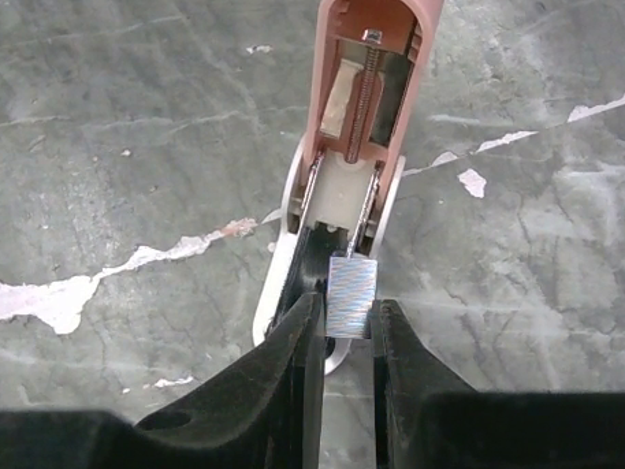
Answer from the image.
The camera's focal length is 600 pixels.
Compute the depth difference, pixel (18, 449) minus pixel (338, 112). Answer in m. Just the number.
-0.10

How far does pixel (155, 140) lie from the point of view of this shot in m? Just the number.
0.18

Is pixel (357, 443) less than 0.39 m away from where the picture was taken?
Yes

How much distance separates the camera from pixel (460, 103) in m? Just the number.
0.17

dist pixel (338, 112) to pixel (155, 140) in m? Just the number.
0.07

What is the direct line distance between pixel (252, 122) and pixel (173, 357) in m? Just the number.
0.07

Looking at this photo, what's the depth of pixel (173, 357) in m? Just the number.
0.17

